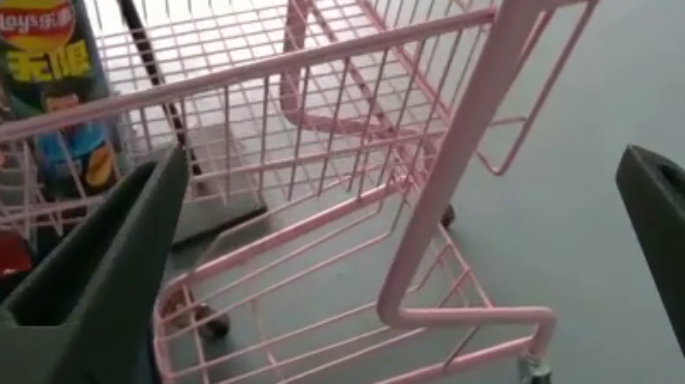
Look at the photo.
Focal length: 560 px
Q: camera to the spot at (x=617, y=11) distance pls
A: Approx. 62.4 inches.
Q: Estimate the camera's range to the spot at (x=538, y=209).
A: Approx. 45.9 inches.
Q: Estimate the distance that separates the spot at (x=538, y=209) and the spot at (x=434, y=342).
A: Approx. 15.2 inches.
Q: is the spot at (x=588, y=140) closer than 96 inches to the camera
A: Yes.
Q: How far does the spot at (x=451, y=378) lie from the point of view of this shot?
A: Approx. 37.5 inches.
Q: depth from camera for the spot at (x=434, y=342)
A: Approx. 38.3 inches.
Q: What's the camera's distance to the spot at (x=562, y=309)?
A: Approx. 40.2 inches.
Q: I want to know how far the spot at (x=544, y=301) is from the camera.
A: Approx. 40.7 inches.
